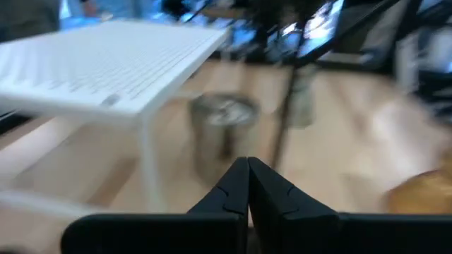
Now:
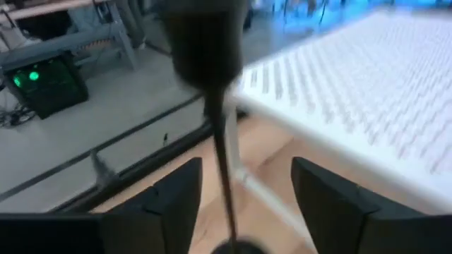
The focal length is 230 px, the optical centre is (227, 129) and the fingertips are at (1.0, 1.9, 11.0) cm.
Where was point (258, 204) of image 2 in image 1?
[15, 211]
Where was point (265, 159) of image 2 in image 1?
[28, 166]
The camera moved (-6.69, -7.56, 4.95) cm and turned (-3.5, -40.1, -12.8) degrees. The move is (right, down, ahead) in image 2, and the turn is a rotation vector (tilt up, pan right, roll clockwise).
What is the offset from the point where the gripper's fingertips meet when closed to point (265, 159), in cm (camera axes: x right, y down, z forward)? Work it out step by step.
Match in image 1: (28, 166)
Lens distortion: small
With the camera's turn undone = (28, 166) rotated by (3.5, 40.1, 12.8) degrees = (222, 126)
Shift in x = 222 - 265 = -43 px
Pixels from centre = 222 - 227 = -5 px
Depth = (focal length * move right - pixels from centre * move ahead) / shift = (230 * (-6.69) - (-5) * 4.95) / (-43) = (-1538.7 - (-24.75)) / (-43) = -1513.95 / (-43) = 35.2 cm
Right of the camera = (x - centre x) * depth / focal length = (265 - 227) * 35.2 / 230 = 5.8 cm
Down from the camera = (y - centre y) * depth / focal length = (159 - 129) * 35.2 / 230 = 4.6 cm
From the fingertips = (right, down, depth) - fingertips = (5.8, 4.6, 35.2) - (1.0, 1.9, 11.0) = (4.8, 2.7, 24.2) cm
Between the fingers? no
